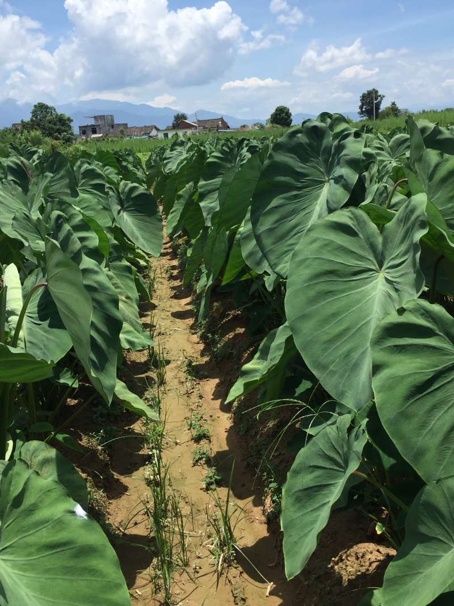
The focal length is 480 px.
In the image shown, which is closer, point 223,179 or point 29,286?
point 29,286

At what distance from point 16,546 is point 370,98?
2419 inches

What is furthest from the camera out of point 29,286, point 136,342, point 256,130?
point 256,130

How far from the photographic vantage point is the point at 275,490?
209 cm

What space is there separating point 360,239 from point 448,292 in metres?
0.37

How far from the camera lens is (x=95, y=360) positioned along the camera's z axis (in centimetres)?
136

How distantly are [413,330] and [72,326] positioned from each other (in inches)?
33.1

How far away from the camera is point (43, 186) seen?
2.47m

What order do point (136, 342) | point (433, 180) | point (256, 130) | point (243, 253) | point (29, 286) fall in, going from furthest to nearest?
point (256, 130)
point (136, 342)
point (243, 253)
point (29, 286)
point (433, 180)

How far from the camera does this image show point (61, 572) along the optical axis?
1.04 metres

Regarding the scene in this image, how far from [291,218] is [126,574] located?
4.87 feet

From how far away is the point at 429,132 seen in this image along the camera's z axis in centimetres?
191

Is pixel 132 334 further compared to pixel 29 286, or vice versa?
pixel 132 334

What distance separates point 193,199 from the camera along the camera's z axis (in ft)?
15.8

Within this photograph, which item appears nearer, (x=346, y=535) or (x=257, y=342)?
(x=346, y=535)

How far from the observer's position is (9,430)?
69.3 inches

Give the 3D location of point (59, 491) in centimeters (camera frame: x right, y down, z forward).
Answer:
(-39, 44, 113)

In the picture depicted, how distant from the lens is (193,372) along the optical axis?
3332 millimetres

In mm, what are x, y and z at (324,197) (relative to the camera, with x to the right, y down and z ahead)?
(372, -399, 1838)

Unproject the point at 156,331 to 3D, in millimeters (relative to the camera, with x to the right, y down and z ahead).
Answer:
(-591, 242, 4051)

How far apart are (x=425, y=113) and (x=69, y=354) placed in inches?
341

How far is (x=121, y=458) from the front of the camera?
8.33ft

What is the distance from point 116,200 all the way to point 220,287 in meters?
1.18
